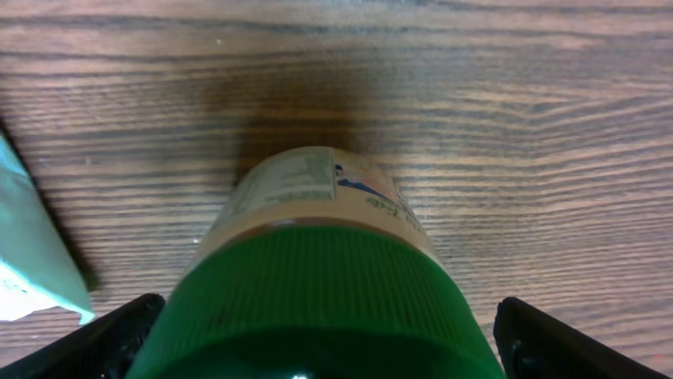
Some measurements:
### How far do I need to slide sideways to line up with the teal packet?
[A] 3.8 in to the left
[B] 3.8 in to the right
[A] 3.8 in to the left

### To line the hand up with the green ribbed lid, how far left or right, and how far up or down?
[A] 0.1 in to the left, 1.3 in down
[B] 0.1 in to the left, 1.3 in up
[B] 0.1 in to the left, 1.3 in up

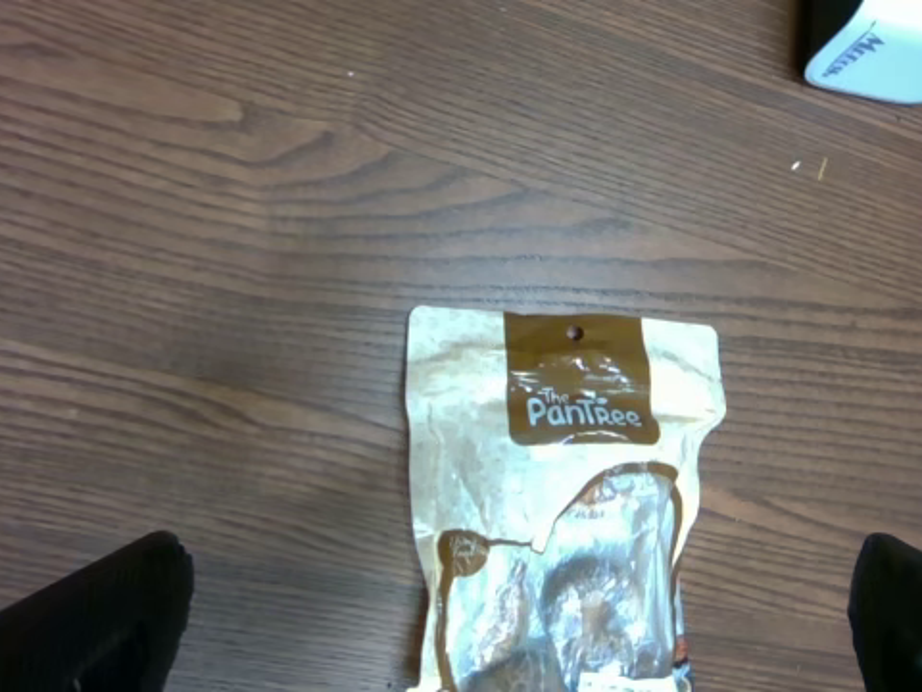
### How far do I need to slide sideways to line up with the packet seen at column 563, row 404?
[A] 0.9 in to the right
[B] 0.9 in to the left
[A] 0.9 in to the right

